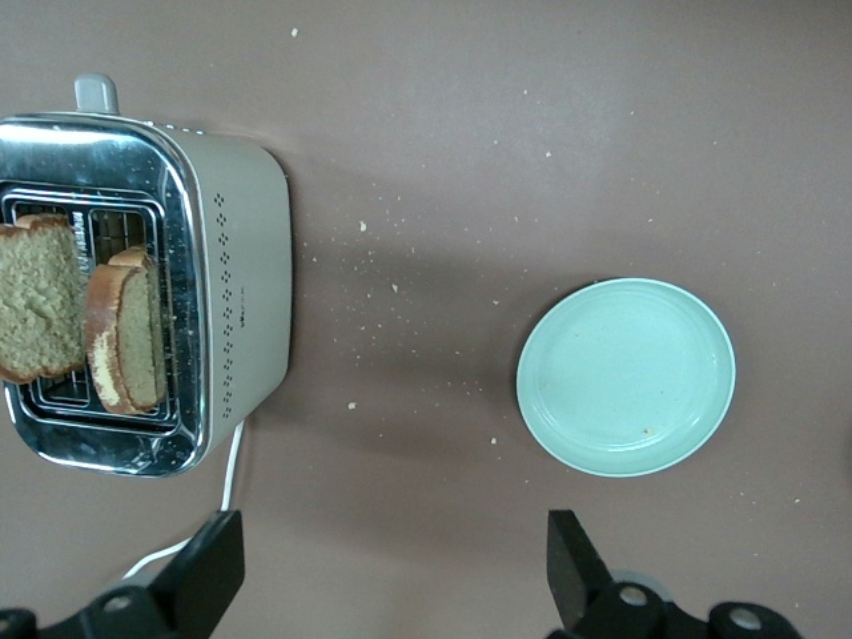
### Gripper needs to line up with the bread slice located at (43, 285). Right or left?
Left

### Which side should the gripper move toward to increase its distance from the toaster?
Right

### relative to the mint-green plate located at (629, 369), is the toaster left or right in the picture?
Left

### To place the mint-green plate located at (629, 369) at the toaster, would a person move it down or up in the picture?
Up

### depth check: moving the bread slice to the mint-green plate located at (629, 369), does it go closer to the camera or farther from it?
Farther

